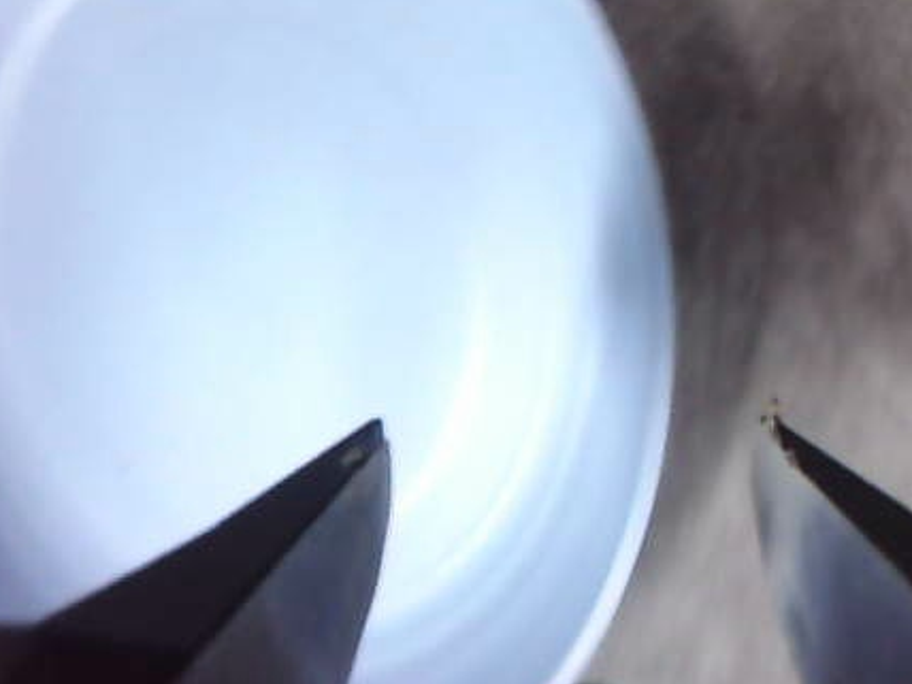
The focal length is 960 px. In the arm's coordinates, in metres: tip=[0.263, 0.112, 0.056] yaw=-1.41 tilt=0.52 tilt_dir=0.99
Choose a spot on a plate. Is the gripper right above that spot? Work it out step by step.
Plate: at (261, 218)
Spot straight below the gripper: (685, 419)
Error right in the image ~ -0.090 m
Error up in the image ~ 0.035 m
Image right, in the arm's axes = (cos(yaw), sin(yaw)) = (cos(-1.41), sin(-1.41)) = (0.160, -0.987)
Image up, in the arm's axes = (-sin(yaw), cos(yaw)) = (0.987, 0.160)
Move = error right * image right + error up * image up = -0.090 * (0.160, -0.987) + 0.035 * (0.987, 0.160) = (0.020, 0.094) m
New position = tip + move = (0.263, 0.112) + (0.020, 0.094) = (0.283, 0.206) m
Distance to move = sqrt(0.020**2 + 0.094**2) = 0.096 m
Lined up (within 0.02 m)? 0.096 >= 0.02, so no
